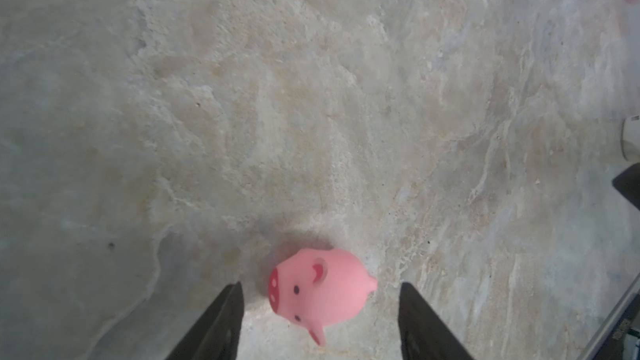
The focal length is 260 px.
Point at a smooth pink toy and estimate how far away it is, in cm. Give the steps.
Pixel: (321, 284)
Edge pixels: (289, 258), (349, 318)
Apparent size = √((349 − 289)² + (318 − 258)²) = 85 px
Actual size ≈ 3.7 cm
Depth = focal length × actual size ÷ apparent size = 260 × 3.7 ÷ 85 = 11.3 cm
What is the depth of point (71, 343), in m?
0.094
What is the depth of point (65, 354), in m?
0.093
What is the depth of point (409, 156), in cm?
17.8
